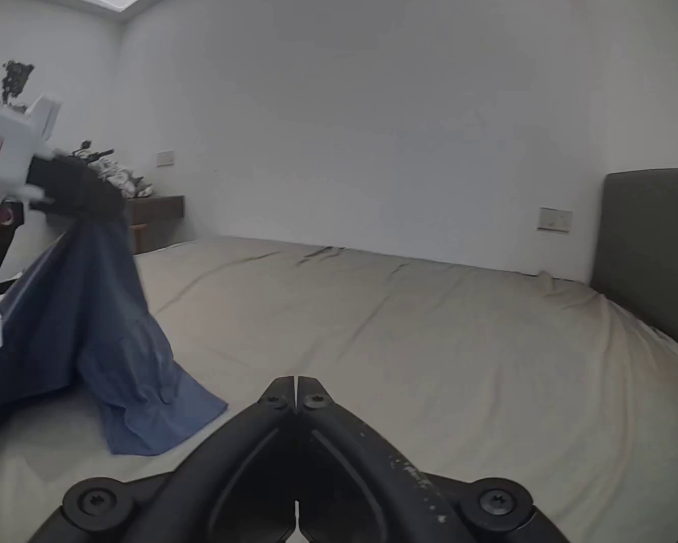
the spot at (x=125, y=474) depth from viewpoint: 0.21 m
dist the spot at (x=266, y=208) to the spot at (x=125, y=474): 1.35 m
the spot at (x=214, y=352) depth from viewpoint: 0.48 m
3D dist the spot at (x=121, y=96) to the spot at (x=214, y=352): 2.33 m
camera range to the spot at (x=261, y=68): 1.23 m
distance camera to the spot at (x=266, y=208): 1.42 m
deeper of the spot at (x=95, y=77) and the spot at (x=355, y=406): the spot at (x=95, y=77)
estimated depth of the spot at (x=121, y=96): 1.52 m
